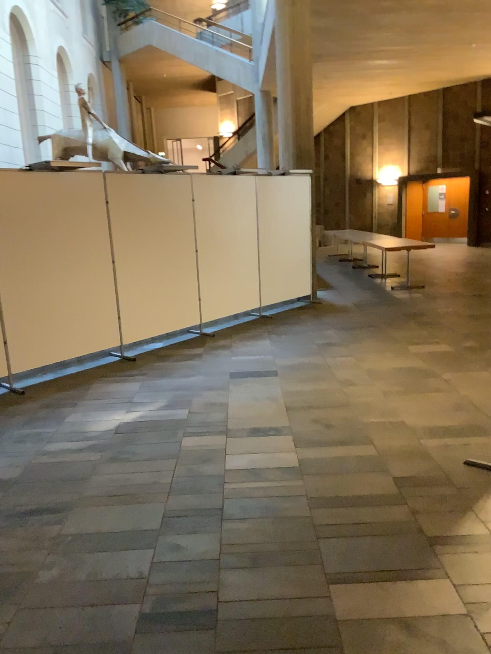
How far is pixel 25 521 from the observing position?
2809 millimetres

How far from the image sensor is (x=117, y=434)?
3818 millimetres

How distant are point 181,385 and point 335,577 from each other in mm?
2793

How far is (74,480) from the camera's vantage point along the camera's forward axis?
320 centimetres

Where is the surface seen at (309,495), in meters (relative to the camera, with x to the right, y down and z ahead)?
(0.35, 0.94, 2.91)

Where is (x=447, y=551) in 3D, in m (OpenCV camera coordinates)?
(0.90, 1.02, 2.40)

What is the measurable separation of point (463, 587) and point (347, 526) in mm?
586

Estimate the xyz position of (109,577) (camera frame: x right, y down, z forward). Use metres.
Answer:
(-0.58, 1.11, 2.33)

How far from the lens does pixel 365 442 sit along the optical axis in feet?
11.6

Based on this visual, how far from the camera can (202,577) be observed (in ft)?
7.58

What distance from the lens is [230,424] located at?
395 cm

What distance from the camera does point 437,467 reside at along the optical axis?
10.3 feet

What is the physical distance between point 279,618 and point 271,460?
1.32 m

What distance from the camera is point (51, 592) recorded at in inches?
89.1

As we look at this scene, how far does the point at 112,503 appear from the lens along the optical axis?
2930 millimetres
